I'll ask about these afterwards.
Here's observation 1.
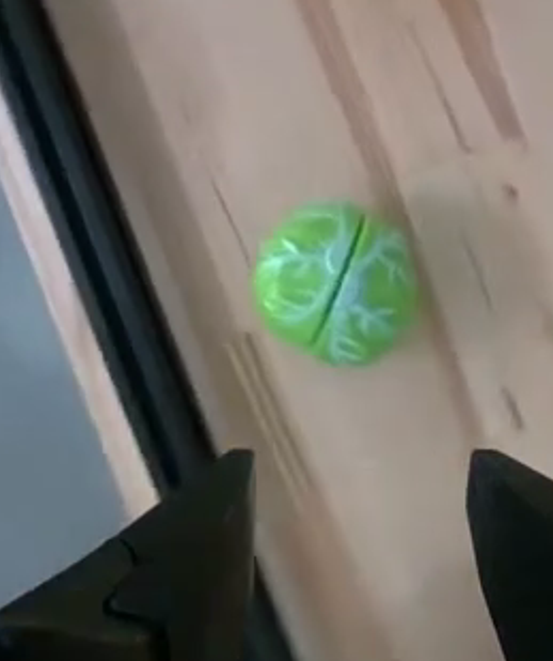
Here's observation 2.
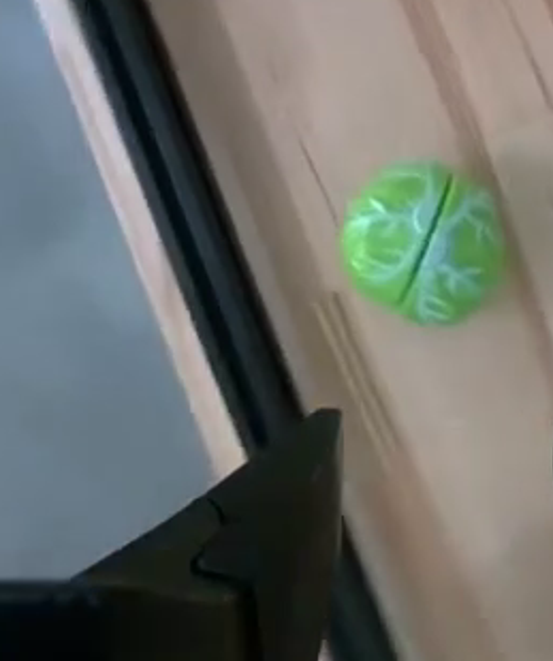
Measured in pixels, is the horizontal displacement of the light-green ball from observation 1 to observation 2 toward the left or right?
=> right
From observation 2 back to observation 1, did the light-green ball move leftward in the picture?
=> yes
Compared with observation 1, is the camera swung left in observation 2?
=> yes
